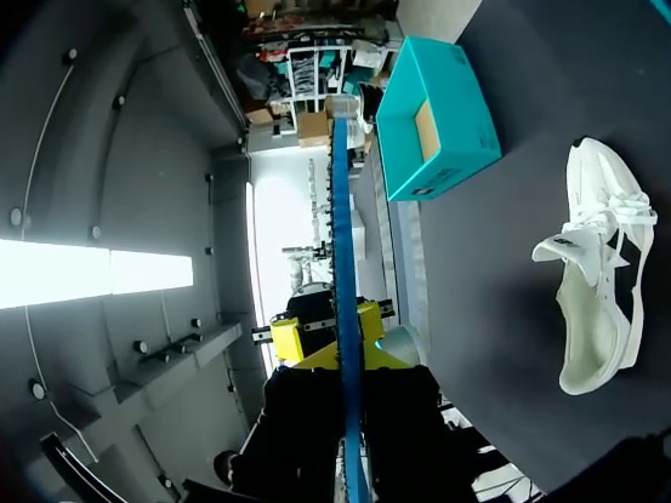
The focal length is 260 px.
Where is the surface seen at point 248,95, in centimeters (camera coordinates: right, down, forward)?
(-170.9, -294.4, 397.8)

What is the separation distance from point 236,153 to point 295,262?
406.7cm

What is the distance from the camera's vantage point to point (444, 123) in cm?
36.7

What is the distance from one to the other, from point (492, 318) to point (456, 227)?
0.821 ft

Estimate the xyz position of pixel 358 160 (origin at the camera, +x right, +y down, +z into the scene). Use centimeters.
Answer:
(31.0, -126.6, 337.9)

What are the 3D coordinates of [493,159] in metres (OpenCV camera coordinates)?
(0.295, -0.175, 0.392)

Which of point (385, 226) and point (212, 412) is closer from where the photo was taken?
point (385, 226)

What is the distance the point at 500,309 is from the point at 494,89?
446 millimetres

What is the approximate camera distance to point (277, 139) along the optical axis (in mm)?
4713

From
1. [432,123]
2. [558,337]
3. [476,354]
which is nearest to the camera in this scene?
[558,337]

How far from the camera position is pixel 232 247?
184.32 inches

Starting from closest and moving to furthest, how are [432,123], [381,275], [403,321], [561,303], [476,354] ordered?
[561,303] < [476,354] < [432,123] < [403,321] < [381,275]

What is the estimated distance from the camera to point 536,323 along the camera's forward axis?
1.062 ft

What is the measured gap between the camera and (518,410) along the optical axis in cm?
33.9

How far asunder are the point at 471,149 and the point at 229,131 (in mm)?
4998

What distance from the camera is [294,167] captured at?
15.449 feet

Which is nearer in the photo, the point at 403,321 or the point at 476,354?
the point at 476,354

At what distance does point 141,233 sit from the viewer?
2.595 meters

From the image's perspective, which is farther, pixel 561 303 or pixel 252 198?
pixel 252 198

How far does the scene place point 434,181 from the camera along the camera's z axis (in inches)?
21.13

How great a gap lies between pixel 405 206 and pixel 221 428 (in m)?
4.869

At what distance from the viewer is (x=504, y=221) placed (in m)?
0.407

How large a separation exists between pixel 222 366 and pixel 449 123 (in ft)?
17.163
